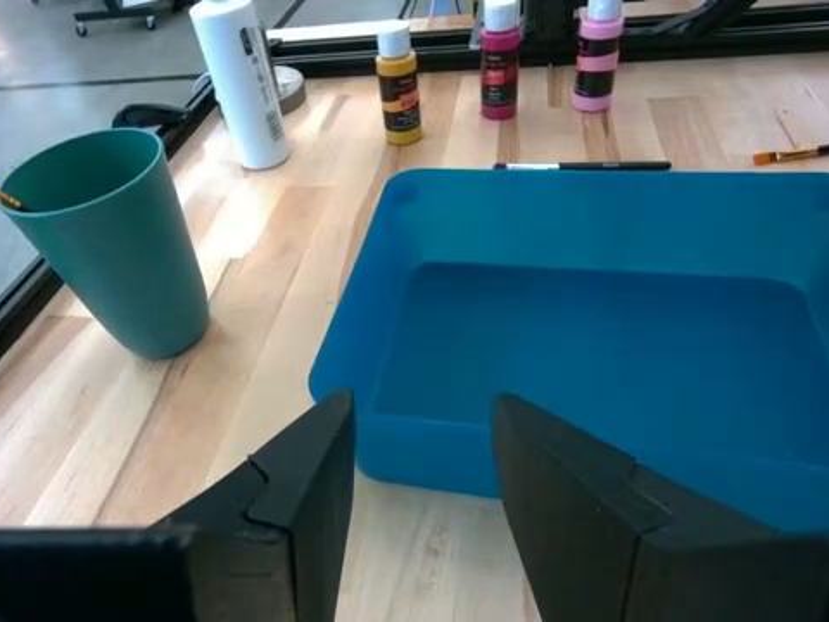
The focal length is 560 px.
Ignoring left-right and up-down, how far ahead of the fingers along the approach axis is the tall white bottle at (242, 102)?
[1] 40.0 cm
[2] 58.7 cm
1
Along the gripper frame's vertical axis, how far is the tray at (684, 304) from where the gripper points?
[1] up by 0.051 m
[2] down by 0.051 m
2
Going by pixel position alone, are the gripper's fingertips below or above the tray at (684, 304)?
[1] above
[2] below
2
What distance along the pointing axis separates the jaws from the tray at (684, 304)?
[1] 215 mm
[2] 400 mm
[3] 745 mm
1
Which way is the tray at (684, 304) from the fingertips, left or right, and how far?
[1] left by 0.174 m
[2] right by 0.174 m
2
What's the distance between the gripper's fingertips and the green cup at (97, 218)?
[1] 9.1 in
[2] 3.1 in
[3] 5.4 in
1
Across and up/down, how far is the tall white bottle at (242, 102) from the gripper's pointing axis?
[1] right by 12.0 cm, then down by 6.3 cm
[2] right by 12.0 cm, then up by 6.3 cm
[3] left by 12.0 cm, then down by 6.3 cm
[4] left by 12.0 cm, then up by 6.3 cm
4
